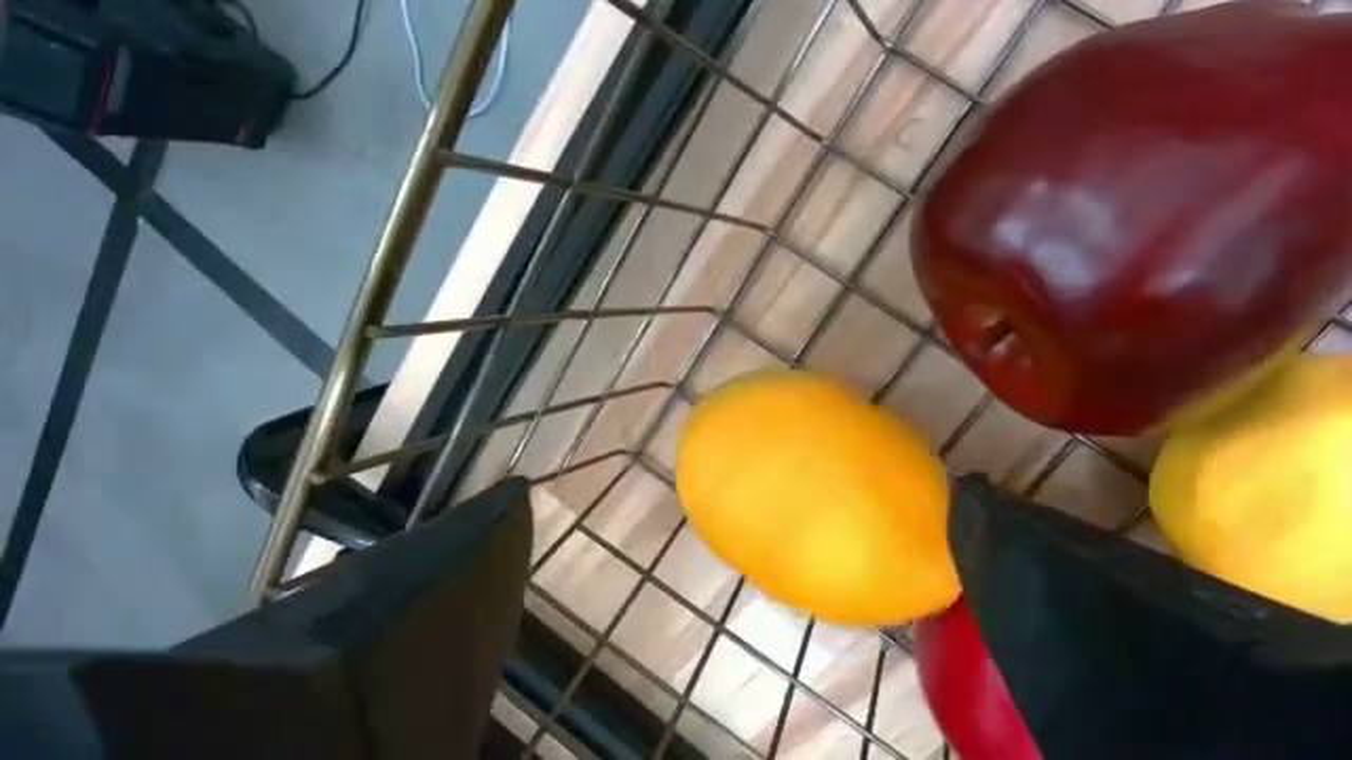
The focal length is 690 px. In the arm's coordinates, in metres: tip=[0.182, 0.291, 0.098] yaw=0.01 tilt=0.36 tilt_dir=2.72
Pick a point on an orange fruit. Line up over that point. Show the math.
Orange fruit: pixel (814, 497)
Where the gripper would land: (804, 420)
Gap right in the image ≈ 0.004 m
Gap up in the image ≈ -0.016 m
Image right, in the arm's axes = (cos(yaw), sin(yaw)) = (cos(0.01), sin(0.01)) = (1.000, 0.010)
Image up, in the arm's axes = (-sin(yaw), cos(yaw)) = (-0.010, 1.000)
Move = gap right × image right + gap up × image up = 0.004 × (1.000, 0.010) + (-0.016) × (-0.010, 1.000) = (0.004, -0.016) m
Goal = tip + move = (0.182, 0.291) + (0.004, -0.016) = (0.186, 0.275) m
Distance to move = √(0.004² + (-0.016)²) = 0.016 m
Lined up before the move (within 0.02 m)? 0.016 < 0.02, so yes
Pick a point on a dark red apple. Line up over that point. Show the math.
Dark red apple: pixel (1141, 212)
Where the gripper would land: (804, 420)
Gap right in the image ≈ 0.058 m
Gap up in the image ≈ 0.046 m
Image right, in the arm's axes = (cos(yaw), sin(yaw)) = (cos(0.01), sin(0.01)) = (1.000, 0.010)
Image up, in the arm's axes = (-sin(yaw), cos(yaw)) = (-0.010, 1.000)
Move = gap right × image right + gap up × image up = 0.058 × (1.000, 0.010) + 0.046 × (-0.010, 1.000) = (0.058, 0.047) m
Goal = tip + move = (0.182, 0.291) + (0.058, 0.047) = (0.240, 0.338) m
Distance to move = √(0.058² + 0.047²) = 0.075 m
Lined up before the move (within 0.02 m)? 0.075 ≥ 0.02, so no
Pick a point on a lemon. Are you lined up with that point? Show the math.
Lemon: pixel (1268, 497)
Where the gripper would land: (804, 420)
Gap right in the image ≈ 0.095 m
Gap up in the image ≈ -0.010 m
Image right, in the arm's axes = (cos(yaw), sin(yaw)) = (cos(0.01), sin(0.01)) = (1.000, 0.010)
Image up, in the arm's axes = (-sin(yaw), cos(yaw)) = (-0.010, 1.000)
Move = gap right × image right + gap up × image up = 0.095 × (1.000, 0.010) + (-0.010) × (-0.010, 1.000) = (0.095, -0.009) m
Goal = tip + move = (0.182, 0.291) + (0.095, -0.009) = (0.277, 0.282) m
Distance to move = √(0.095² + (-0.009)²) = 0.095 m
Lined up (within 0.02 m)? 0.095 ≥ 0.02, so no
